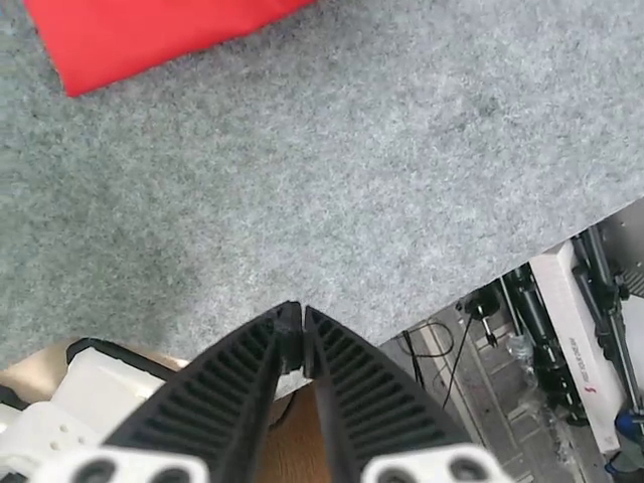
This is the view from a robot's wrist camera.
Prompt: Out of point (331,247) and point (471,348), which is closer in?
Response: point (331,247)

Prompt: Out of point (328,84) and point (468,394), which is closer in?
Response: point (328,84)

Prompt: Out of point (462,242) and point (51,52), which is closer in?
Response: point (51,52)

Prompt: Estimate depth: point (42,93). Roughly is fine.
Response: about 0.21 m

